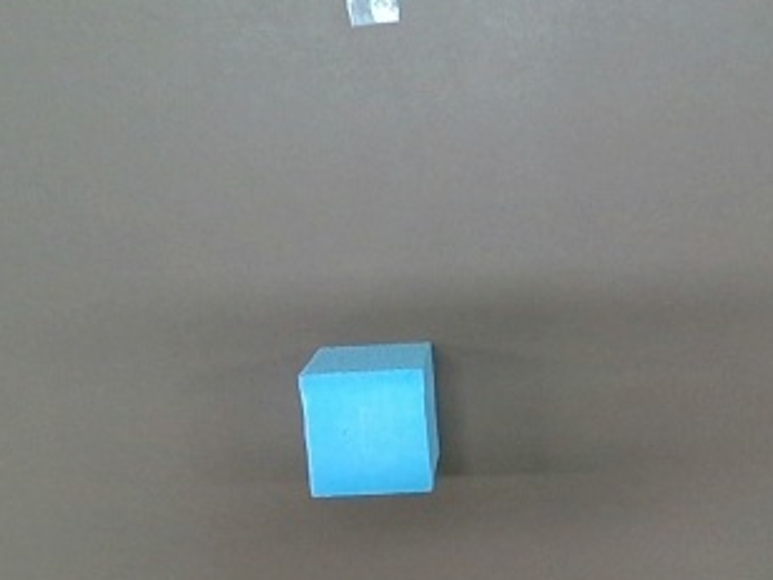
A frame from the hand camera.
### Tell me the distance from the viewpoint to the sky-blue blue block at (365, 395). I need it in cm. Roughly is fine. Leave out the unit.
45

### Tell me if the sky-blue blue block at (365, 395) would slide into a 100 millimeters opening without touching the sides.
Yep.

